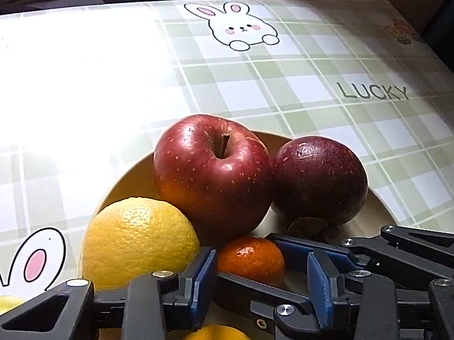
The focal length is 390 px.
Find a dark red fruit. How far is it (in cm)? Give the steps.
Position in the image: (320, 177)
Edge pixels: (320, 136), (320, 219)
Span in pixels = 219 − 136 = 83 px
True span ≈ 4.5 cm
Depth = focal length × true span ÷ span in pixels = 390 × 4.5 ÷ 83 = 21.1 cm
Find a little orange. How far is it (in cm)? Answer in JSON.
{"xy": [250, 260], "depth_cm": 17.9}
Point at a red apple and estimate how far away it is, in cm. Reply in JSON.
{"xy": [213, 177], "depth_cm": 17.7}
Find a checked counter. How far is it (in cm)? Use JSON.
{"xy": [59, 105], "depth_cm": 24.1}
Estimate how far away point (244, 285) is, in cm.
15.2
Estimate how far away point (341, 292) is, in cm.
10.5
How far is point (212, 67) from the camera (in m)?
0.309
